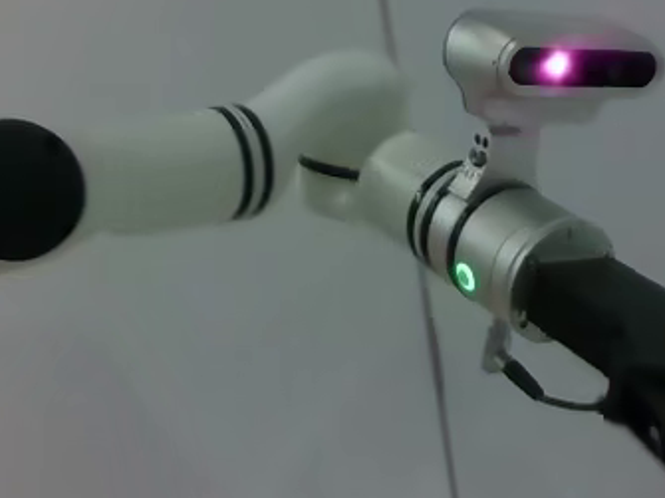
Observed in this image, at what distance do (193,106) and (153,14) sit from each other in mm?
62

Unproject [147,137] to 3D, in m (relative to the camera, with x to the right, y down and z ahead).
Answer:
(-0.082, -0.050, 0.540)

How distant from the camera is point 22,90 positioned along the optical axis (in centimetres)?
76.3

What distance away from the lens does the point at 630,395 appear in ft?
1.64

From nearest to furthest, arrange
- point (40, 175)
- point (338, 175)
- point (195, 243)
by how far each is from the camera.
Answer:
point (40, 175), point (338, 175), point (195, 243)

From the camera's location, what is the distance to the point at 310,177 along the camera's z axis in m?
0.65

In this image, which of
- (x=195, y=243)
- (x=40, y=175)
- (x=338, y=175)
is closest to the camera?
(x=40, y=175)

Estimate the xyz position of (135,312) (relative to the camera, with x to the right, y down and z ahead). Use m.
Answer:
(-0.128, 0.042, 0.788)

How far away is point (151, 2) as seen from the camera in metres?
0.77

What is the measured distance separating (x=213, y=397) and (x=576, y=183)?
0.934 feet

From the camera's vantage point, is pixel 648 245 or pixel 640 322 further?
pixel 648 245

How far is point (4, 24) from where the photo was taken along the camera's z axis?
2.483 ft

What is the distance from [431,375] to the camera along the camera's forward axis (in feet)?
2.69

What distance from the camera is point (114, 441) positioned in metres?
0.80

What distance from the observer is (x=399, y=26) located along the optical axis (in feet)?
2.58

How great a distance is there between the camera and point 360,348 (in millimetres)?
810

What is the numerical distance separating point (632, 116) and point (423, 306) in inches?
7.54

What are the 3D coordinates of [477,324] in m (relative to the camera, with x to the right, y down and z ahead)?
(0.099, 0.052, 0.818)

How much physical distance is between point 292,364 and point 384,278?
84 millimetres

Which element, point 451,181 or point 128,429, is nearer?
point 451,181

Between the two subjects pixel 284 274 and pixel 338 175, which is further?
pixel 284 274

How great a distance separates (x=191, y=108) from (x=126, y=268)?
0.11m

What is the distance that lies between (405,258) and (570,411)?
0.16 m
